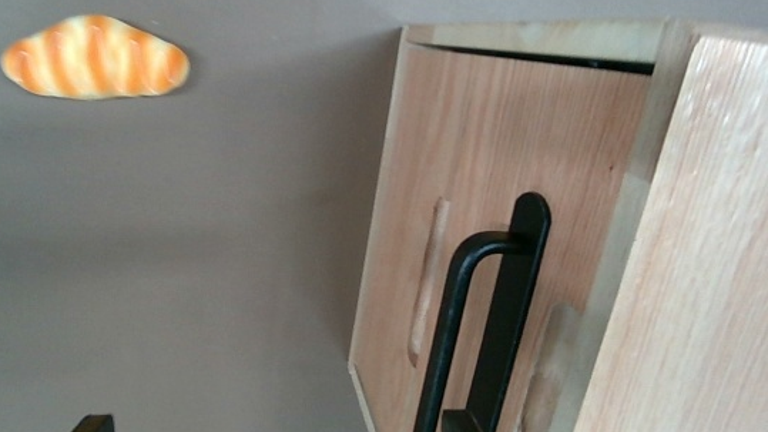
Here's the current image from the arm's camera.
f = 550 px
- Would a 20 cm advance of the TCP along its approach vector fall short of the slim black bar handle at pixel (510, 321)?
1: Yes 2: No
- 2: No
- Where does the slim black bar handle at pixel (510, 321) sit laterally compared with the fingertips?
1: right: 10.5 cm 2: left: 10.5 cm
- 1: right: 10.5 cm
